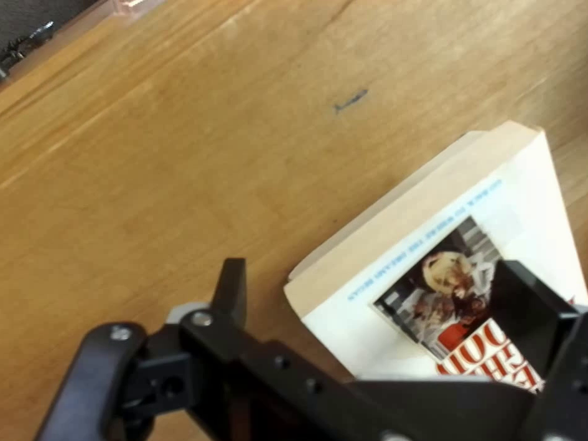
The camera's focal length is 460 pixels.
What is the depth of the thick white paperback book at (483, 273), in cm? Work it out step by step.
Physical span ≈ 10.3 cm
Edges: (354, 375), (565, 209)
Apparent span = √((565 − 354)² + (375 − 209)²) = 268 px
Distance = focal length × physical span ÷ apparent span = 460 × 10.3 ÷ 268 = 17.7 cm
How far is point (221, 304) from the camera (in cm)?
12.6
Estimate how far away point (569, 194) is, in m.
0.244
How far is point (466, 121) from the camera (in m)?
0.199
